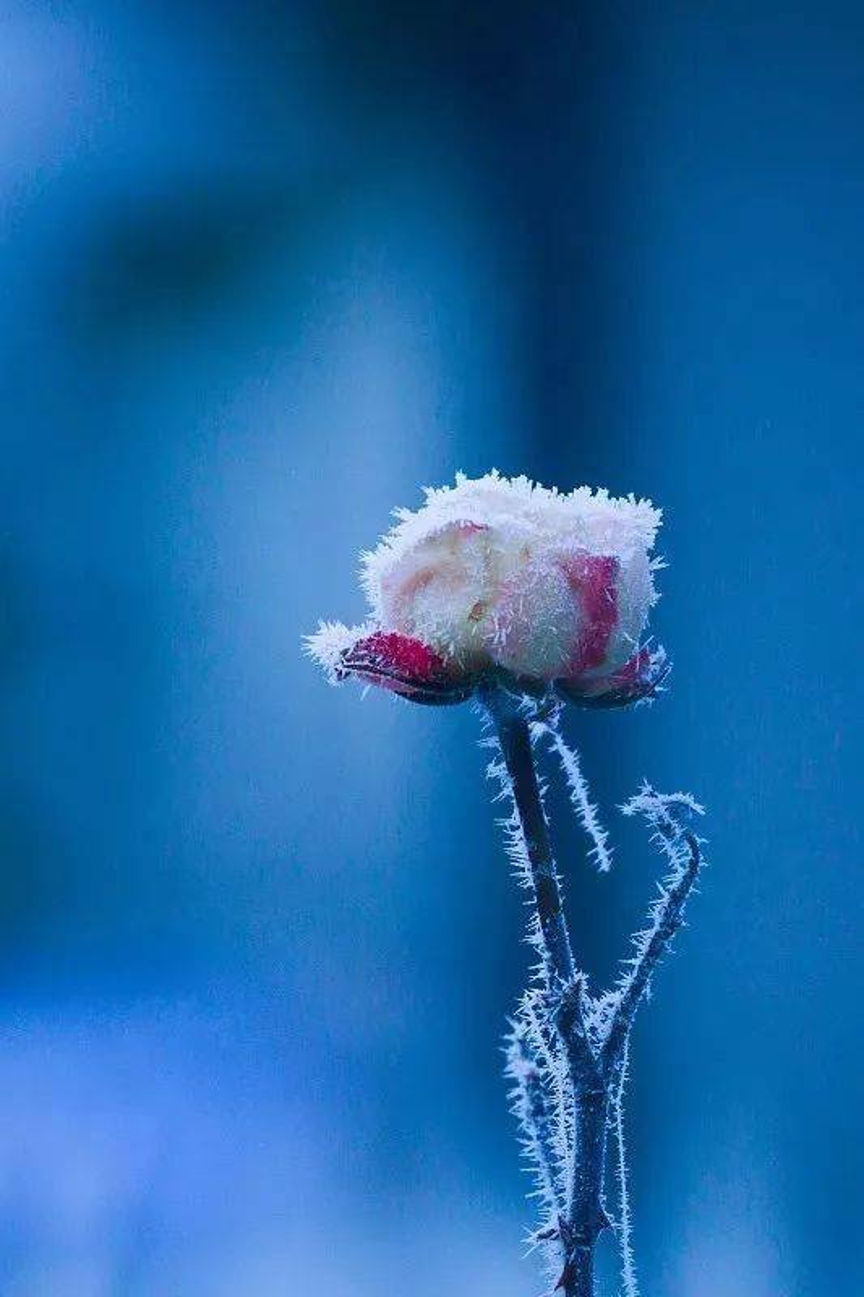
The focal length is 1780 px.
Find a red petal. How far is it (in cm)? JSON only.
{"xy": [406, 668], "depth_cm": 22.7}
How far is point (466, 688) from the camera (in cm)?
23.0
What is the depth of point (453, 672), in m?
0.228
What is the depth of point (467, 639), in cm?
22.5
